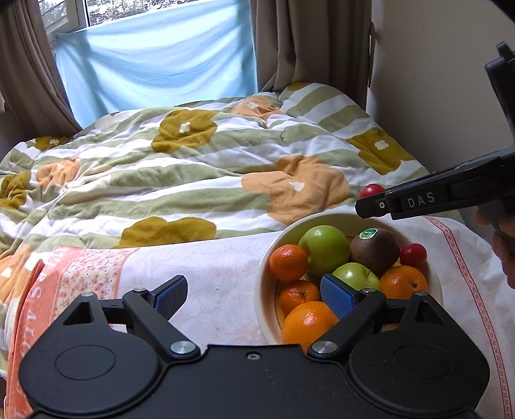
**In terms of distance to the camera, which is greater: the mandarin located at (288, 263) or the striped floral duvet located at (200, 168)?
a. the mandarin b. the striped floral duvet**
b.

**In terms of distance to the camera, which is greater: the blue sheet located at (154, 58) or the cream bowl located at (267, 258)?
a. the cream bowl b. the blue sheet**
b.

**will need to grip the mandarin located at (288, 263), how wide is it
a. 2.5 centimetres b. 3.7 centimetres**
b.

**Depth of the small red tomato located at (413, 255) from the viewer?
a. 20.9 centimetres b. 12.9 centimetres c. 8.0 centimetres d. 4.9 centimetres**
a.

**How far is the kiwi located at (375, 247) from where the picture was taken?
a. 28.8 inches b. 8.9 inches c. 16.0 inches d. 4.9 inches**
b.

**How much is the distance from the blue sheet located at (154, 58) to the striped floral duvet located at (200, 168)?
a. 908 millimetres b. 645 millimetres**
a.

